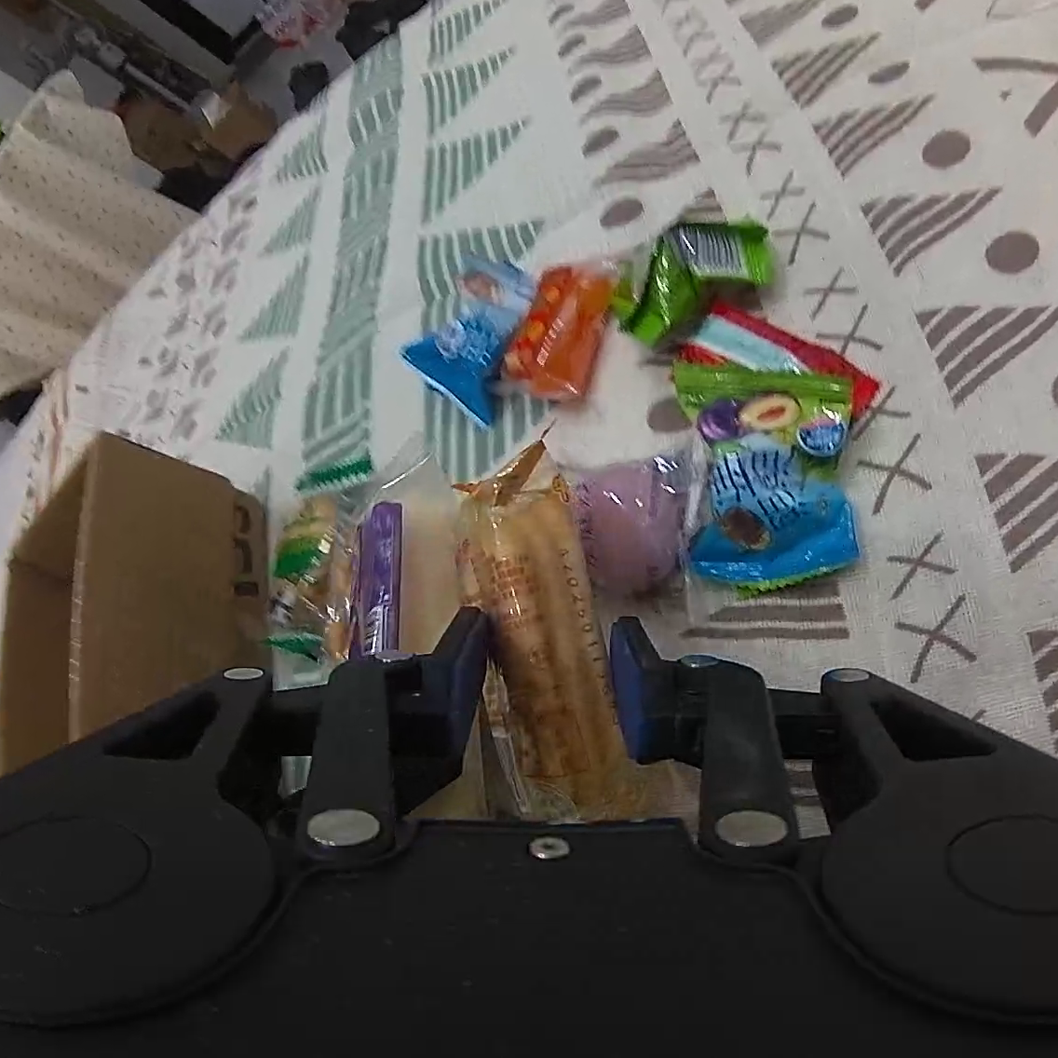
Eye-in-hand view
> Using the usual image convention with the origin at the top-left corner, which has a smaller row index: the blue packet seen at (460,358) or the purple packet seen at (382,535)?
The blue packet
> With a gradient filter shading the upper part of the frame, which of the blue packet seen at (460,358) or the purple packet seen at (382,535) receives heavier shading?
The blue packet
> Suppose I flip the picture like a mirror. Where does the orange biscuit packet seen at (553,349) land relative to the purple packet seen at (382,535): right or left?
Left
